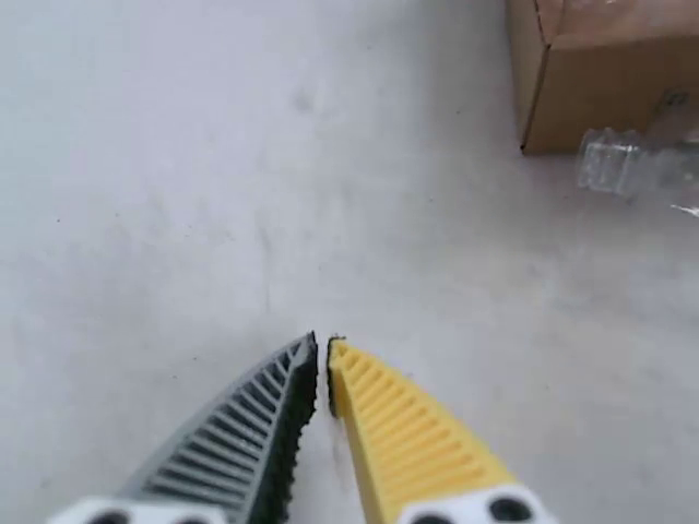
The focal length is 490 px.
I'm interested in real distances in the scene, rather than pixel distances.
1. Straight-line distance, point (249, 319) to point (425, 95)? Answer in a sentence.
Measured point to point, point (249, 319) and point (425, 95) are 11.4 centimeters apart.
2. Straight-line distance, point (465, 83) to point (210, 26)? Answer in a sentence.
Measured point to point, point (465, 83) and point (210, 26) are 12.6 centimeters apart.
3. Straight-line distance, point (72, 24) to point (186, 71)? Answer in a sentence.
Measured point to point, point (72, 24) and point (186, 71) are 8.0 centimeters apart.
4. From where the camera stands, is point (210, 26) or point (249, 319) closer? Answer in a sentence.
From the camera's viewpoint, the closer of point (210, 26) and point (249, 319) is point (249, 319).
